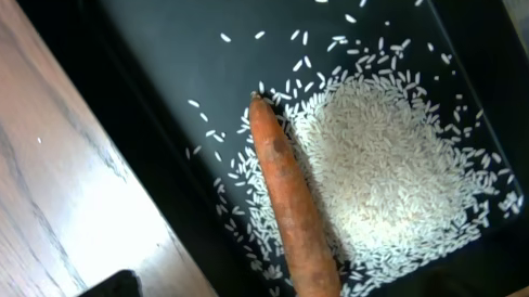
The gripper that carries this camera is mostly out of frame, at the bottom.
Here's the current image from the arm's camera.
Q: Where is the black tray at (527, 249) left-right relative to the gripper fingers, and how far? Report lengths in m.
A: Lining my fingers up with the black tray takes a sideways move of 0.142 m to the right.
Q: If the end effector travels 0.2 m straight along where it's pointed, does it stop short of the black tray?
A: nope
